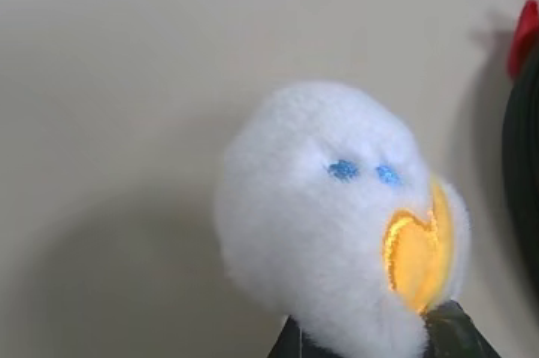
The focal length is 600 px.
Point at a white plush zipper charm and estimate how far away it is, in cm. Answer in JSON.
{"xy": [329, 234], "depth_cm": 7.5}
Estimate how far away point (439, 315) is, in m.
0.080
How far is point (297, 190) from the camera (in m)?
0.079
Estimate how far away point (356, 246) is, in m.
0.074
